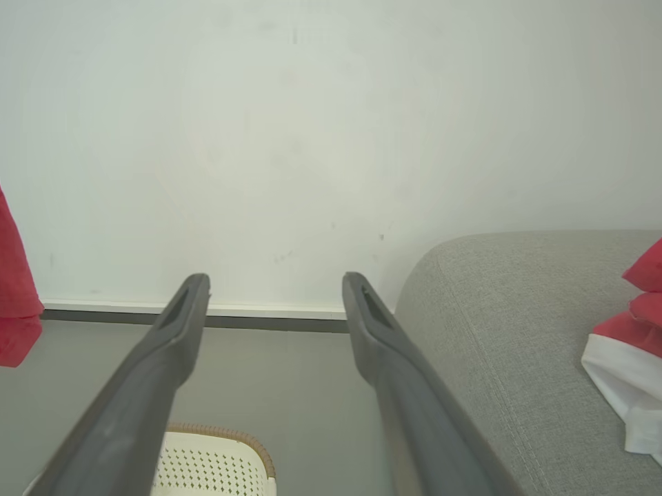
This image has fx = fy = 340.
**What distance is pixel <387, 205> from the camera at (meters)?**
0.626 meters

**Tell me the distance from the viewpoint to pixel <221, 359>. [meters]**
0.714 meters

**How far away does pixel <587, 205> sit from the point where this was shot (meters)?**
0.618 meters

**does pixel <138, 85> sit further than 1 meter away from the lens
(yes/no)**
no

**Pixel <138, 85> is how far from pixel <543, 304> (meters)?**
0.646 meters

